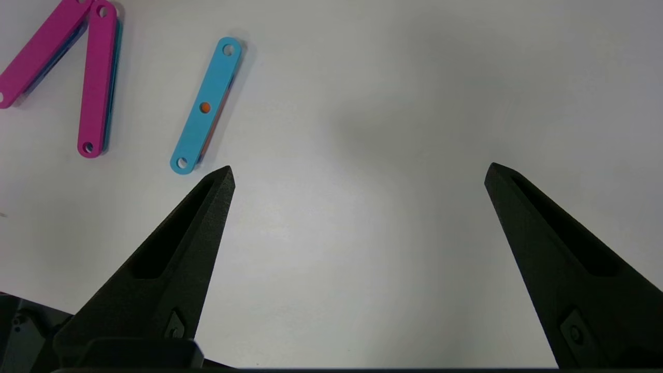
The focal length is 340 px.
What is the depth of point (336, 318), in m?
0.304
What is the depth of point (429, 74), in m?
0.277
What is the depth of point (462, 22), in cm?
27.1
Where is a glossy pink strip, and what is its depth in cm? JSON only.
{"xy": [88, 106], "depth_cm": 28.1}
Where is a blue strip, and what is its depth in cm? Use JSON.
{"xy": [224, 63], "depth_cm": 27.1}
